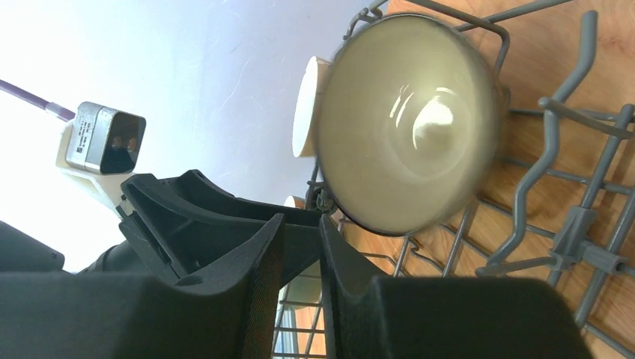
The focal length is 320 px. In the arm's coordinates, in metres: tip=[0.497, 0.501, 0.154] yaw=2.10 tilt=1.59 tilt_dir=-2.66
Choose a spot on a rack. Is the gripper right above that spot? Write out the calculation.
Rack: at (574, 250)
Where the gripper would land: (508, 260)
Error right in the image ≈ 0.036 m
Error up in the image ≈ -0.014 m, ignoring height (the point only appears above the landing spot because of the viewpoint)
Image right, in the arm's axes = (cos(yaw), sin(yaw)) = (cos(2.10), sin(2.10)) = (-0.505, 0.863)
Image up, in the arm's axes = (-sin(yaw), cos(yaw)) = (-0.863, -0.505)
Move = error right · image right + error up · image up = 0.036 · (-0.505, 0.863) + (-0.014) · (-0.863, -0.505) = (-0.006, 0.038) m
Target = tip + move = (0.497, 0.501) + (-0.006, 0.038) = (0.491, 0.539) m
Distance to move = √((-0.006)² + 0.038²) = 0.038 m
Lined up (within 0.02 m)? 0.038 ≥ 0.02, so no
